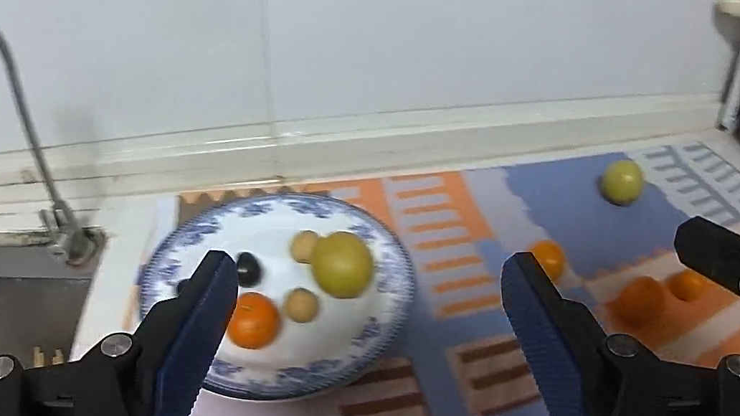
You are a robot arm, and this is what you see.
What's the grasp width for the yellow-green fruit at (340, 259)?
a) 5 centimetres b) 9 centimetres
a
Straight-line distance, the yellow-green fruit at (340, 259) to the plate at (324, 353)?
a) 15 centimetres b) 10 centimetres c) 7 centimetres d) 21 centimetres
c
